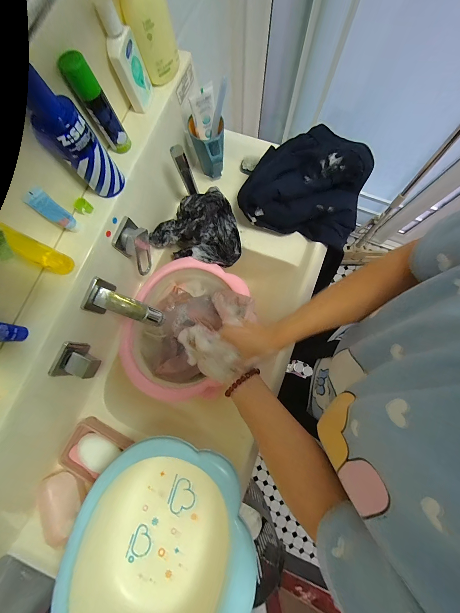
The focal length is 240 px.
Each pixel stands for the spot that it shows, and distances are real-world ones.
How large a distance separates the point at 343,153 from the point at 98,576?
85.8 cm

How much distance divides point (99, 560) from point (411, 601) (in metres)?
0.474

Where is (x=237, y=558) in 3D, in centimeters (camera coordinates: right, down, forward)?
(1.1, 37.8, 36.4)

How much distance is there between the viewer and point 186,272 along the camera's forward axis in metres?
0.601

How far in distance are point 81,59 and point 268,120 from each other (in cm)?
88.5

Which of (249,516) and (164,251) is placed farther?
(249,516)

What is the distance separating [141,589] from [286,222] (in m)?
0.721

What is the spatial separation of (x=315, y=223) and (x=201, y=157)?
0.971 ft

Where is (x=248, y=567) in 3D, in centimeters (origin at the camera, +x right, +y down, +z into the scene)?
(2.7, 38.4, 35.7)

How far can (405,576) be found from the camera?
163 millimetres

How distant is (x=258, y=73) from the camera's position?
32.65 inches

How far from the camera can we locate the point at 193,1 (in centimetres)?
64.7

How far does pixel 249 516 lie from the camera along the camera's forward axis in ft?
3.479

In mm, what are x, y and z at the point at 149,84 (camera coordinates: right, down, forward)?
(-139, -383, 419)

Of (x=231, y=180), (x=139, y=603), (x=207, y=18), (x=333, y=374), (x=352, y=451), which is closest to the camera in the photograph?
(x=352, y=451)

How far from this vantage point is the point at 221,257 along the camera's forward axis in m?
0.555

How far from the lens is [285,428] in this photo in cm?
32.1

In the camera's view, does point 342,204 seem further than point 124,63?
Yes

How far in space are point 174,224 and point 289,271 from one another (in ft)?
0.899

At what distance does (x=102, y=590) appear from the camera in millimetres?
385

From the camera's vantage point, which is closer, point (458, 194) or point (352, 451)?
point (352, 451)

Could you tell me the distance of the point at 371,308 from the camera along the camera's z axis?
0.318 metres

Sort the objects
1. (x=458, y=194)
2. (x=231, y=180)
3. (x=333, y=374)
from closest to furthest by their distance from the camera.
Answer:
(x=333, y=374) → (x=231, y=180) → (x=458, y=194)
